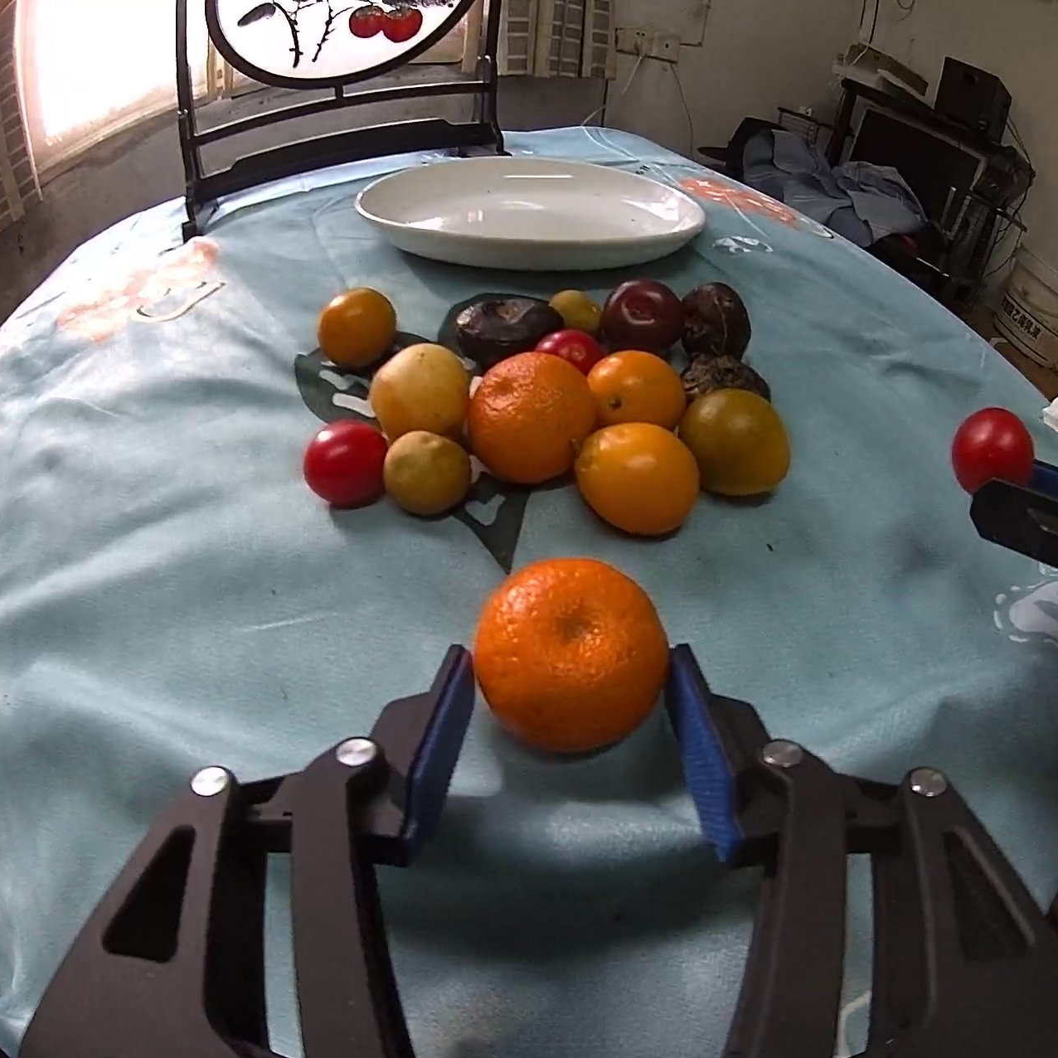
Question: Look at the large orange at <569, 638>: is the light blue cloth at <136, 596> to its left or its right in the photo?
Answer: Left.

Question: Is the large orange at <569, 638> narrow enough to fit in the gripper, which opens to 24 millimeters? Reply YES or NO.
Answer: NO.

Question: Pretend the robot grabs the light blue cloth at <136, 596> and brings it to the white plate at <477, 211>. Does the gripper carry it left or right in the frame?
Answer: Right.

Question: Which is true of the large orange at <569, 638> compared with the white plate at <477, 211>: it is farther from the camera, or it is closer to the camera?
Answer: Closer.

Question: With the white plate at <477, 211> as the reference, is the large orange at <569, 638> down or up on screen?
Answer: Down.

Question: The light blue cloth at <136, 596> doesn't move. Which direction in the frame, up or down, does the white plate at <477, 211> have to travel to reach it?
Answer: Down.

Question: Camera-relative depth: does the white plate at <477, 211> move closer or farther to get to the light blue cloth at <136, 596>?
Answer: Closer.

